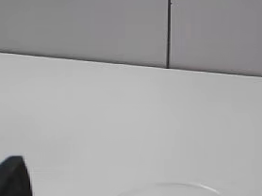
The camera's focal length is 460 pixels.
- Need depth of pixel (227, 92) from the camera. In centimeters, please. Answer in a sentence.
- The picture puts pixel (227, 92) at a depth of 47.4 centimetres.
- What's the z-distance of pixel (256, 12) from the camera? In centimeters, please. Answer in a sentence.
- The estimated depth of pixel (256, 12) from the camera is 47.3 centimetres.
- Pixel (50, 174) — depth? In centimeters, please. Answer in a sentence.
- Seen from the camera, pixel (50, 174) lies at a depth of 37.9 centimetres.
